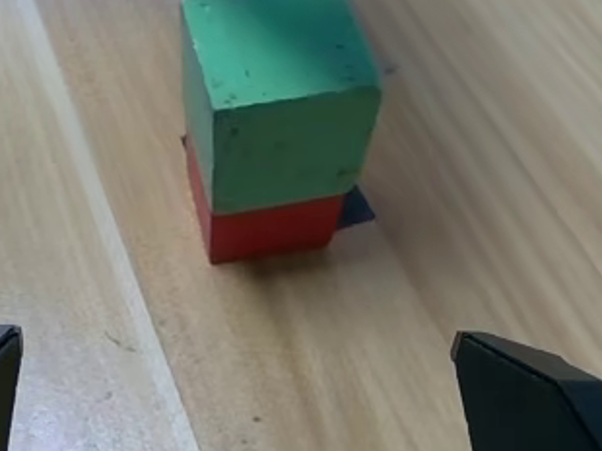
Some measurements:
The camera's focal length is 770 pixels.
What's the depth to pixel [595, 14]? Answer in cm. About 32.7cm.
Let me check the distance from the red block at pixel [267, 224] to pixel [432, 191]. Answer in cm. About 6.6cm.
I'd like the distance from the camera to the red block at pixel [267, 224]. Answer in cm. About 22.9cm.
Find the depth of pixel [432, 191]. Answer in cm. About 26.8cm.
